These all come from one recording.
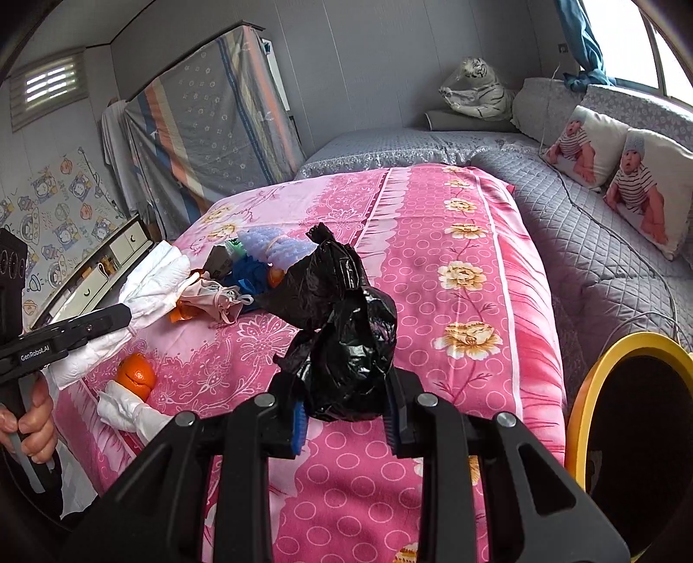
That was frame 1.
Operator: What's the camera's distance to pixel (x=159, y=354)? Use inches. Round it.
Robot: 10
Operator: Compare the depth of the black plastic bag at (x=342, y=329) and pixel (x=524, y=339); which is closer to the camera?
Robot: black plastic bag at (x=342, y=329)
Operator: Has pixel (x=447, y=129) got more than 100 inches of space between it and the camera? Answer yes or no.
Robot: no
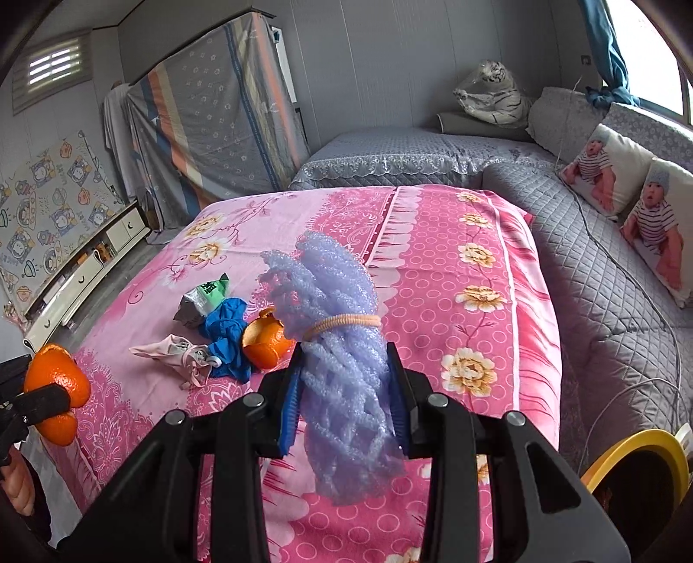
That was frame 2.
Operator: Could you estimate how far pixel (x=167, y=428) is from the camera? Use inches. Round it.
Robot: 2
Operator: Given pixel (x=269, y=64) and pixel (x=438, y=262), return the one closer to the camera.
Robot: pixel (x=438, y=262)
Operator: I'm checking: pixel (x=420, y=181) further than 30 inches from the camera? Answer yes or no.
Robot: yes
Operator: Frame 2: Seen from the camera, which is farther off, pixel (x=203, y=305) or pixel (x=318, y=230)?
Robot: pixel (x=318, y=230)
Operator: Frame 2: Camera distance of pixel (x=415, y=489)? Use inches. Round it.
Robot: 5
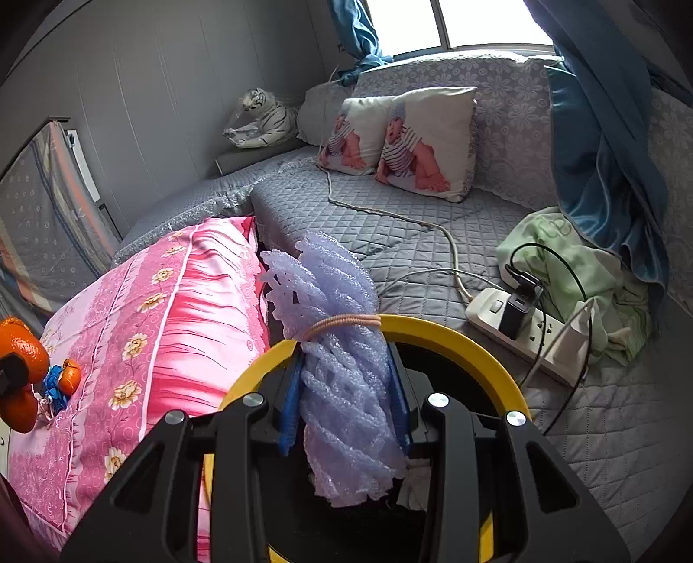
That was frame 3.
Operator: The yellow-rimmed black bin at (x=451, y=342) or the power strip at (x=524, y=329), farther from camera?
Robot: power strip
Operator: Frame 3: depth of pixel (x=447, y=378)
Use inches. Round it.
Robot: 9
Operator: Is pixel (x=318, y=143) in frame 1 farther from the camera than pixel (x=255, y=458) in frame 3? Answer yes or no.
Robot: yes
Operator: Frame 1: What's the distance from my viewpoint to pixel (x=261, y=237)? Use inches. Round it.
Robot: 12
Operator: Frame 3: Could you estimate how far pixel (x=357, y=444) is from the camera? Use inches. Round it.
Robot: 3
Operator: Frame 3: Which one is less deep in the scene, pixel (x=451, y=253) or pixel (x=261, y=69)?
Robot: pixel (x=451, y=253)
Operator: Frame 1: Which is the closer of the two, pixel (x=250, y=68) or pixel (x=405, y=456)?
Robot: pixel (x=405, y=456)
